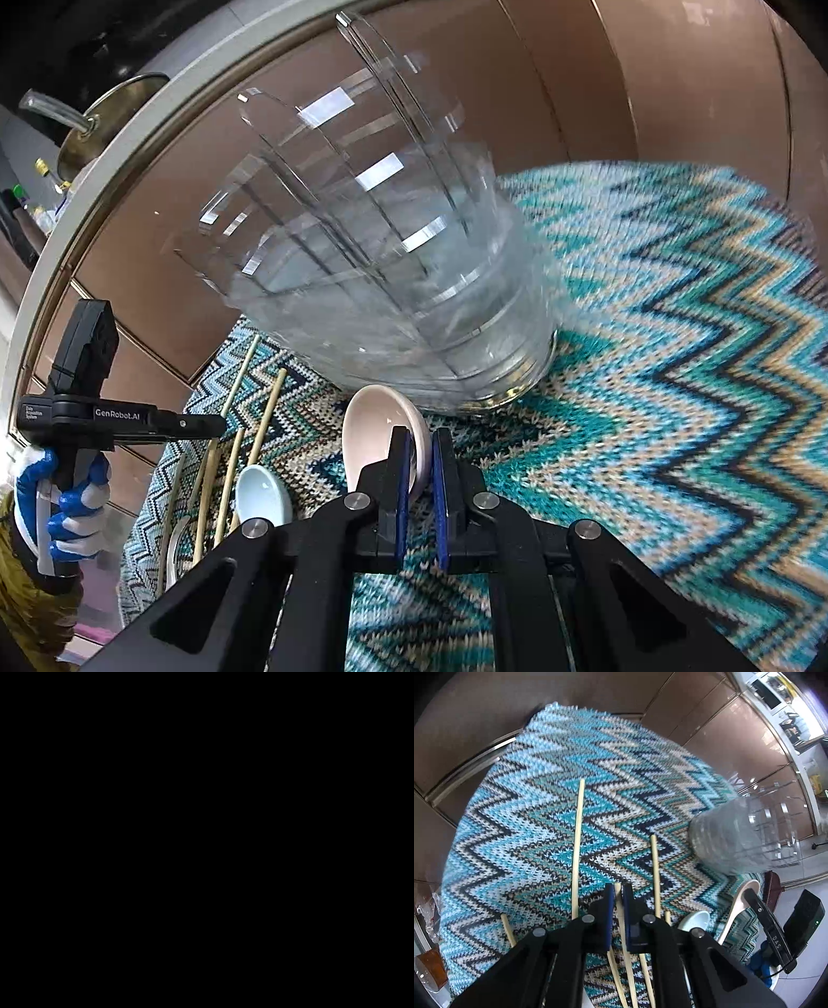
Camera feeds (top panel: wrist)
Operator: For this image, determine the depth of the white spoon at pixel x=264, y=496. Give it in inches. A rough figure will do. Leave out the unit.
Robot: 6
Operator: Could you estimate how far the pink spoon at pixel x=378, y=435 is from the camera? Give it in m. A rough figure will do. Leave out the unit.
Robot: 0.14
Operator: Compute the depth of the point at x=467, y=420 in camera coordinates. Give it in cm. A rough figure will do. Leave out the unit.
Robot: 15
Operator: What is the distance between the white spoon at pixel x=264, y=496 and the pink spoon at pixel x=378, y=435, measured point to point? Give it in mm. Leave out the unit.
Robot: 83
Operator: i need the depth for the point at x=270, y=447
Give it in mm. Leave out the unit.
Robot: 205
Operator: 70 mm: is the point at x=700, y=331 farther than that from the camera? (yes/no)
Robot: yes
